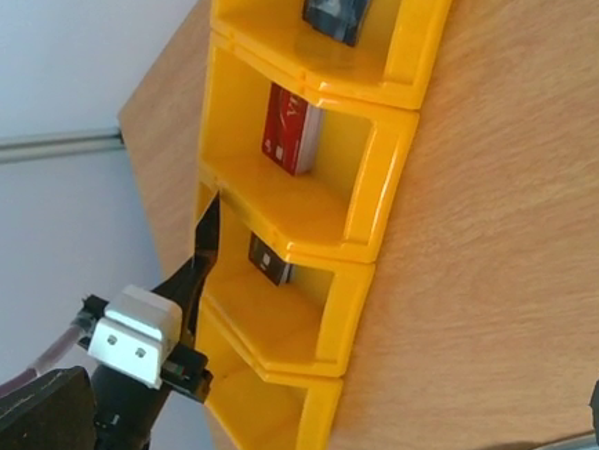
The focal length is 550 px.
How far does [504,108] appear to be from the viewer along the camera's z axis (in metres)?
0.319

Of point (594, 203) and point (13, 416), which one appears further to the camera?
point (594, 203)

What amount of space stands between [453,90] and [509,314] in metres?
0.151

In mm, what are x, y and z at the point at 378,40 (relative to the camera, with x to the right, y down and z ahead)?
(58, -134, 387)

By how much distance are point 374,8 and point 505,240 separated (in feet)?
0.621

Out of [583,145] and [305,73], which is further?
[305,73]

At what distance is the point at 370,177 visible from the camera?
366 mm

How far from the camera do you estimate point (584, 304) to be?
305mm

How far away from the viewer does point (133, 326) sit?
13.49 inches

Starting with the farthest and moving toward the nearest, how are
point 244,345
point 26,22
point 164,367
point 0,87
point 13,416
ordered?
1. point 0,87
2. point 26,22
3. point 244,345
4. point 164,367
5. point 13,416

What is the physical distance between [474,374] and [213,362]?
1.031 feet

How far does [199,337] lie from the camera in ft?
1.920

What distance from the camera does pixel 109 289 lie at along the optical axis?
2.751 ft

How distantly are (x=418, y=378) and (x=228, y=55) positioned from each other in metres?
0.297

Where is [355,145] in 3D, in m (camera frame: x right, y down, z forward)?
(0.045, -0.063, 0.427)

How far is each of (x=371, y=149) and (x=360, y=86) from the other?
0.147 ft

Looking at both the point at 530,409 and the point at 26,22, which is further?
the point at 26,22

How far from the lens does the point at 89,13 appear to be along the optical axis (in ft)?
1.811

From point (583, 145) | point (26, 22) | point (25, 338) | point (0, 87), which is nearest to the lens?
point (583, 145)

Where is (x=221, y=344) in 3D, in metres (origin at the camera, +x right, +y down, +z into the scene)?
(-0.084, 0.130, 0.607)

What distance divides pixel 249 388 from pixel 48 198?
0.445 metres

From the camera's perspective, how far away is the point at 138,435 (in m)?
0.388

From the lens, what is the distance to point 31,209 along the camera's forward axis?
2.644ft
